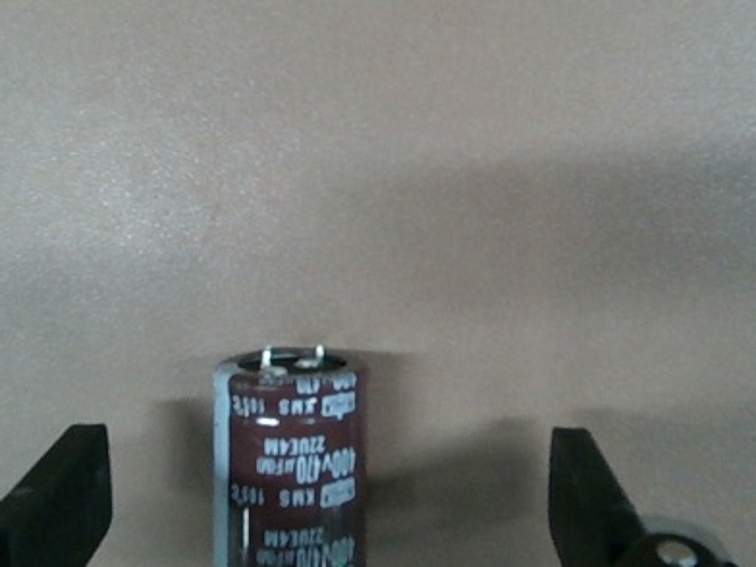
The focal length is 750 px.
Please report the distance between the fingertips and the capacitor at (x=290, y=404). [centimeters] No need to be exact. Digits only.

4

